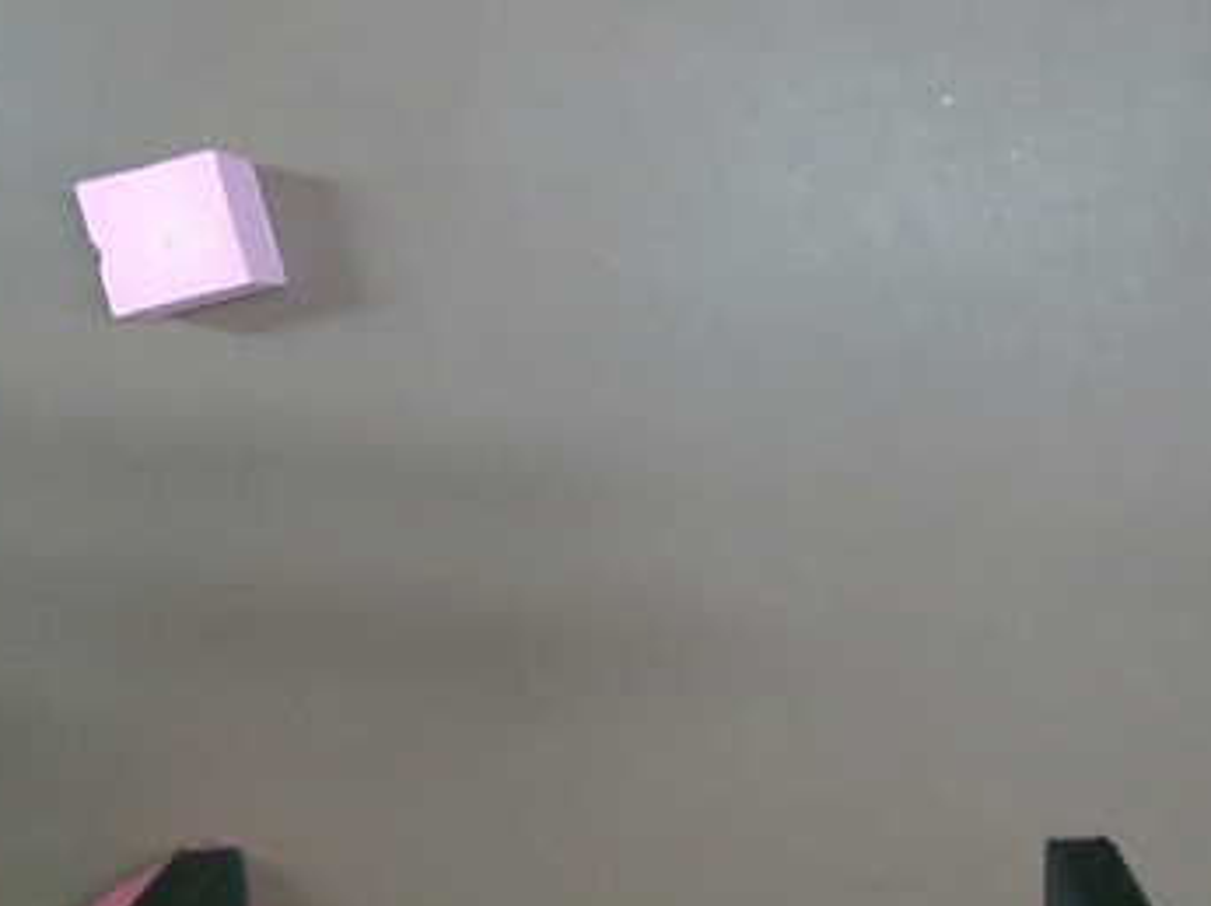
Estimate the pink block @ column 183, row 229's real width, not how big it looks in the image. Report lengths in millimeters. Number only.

70

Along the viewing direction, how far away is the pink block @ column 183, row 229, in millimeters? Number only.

581

